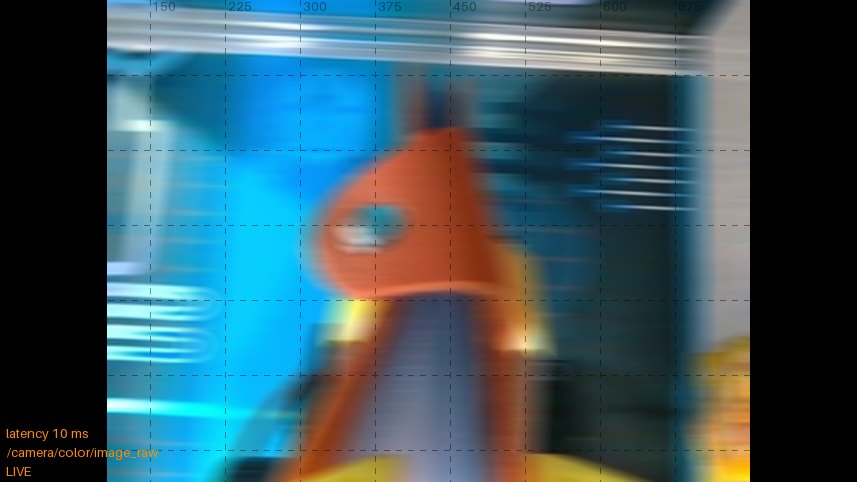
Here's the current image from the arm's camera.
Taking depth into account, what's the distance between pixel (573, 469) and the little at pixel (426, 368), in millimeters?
33
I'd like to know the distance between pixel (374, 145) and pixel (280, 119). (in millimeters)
132
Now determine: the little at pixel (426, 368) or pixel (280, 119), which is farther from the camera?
pixel (280, 119)
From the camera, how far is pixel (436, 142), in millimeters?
116
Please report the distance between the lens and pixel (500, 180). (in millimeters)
771
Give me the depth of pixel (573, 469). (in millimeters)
81
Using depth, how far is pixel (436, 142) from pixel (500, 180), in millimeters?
665
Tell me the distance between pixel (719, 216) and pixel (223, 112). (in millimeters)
638
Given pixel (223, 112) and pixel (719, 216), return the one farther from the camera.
pixel (223, 112)
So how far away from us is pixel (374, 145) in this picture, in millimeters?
789
